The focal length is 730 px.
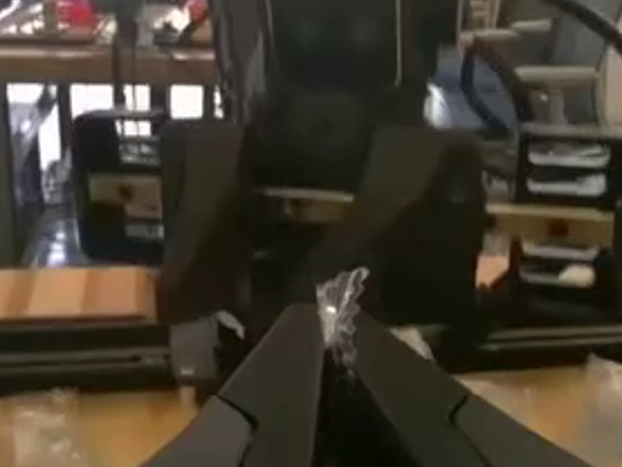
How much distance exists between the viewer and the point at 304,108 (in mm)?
242

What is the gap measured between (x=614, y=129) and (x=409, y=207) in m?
0.068

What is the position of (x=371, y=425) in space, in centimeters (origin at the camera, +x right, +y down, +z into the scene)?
(0.6, 2.0, 7.8)

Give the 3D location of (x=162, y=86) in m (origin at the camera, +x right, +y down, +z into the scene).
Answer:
(-0.355, -0.352, 1.705)

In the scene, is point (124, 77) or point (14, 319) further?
point (124, 77)

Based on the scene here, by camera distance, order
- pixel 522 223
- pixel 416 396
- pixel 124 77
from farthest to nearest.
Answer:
pixel 124 77 > pixel 522 223 > pixel 416 396

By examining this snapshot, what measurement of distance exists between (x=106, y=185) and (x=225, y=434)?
0.203 m

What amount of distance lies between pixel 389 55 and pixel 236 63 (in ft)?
0.831

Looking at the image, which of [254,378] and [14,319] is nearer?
[254,378]

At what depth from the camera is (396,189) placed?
0.198 m

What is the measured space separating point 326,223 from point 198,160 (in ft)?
0.150

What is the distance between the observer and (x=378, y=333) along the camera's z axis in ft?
0.312

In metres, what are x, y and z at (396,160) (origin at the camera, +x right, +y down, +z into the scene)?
(0.024, -0.021, 0.205)

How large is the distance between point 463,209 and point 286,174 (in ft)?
0.203

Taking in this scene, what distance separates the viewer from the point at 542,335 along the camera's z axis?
57.1cm

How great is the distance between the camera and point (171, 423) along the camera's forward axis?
1.542ft

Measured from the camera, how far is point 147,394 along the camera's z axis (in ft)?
1.622

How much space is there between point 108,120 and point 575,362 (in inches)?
17.17

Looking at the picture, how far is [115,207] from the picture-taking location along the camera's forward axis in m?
0.260

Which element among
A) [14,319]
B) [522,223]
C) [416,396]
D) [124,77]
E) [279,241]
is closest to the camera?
[416,396]

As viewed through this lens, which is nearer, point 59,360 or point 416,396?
point 416,396

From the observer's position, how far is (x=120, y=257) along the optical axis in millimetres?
269

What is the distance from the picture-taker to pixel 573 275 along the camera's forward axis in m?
0.230
